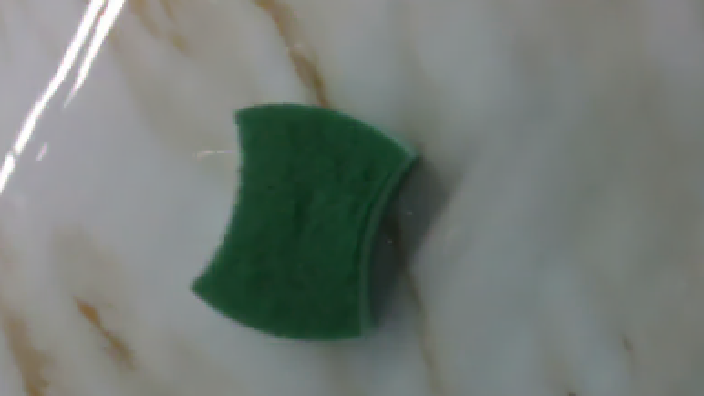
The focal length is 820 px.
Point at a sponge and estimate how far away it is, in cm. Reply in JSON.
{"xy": [279, 281], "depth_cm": 35.6}
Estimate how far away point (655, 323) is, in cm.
35.8
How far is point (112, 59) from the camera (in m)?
0.399
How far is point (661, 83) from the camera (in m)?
0.357
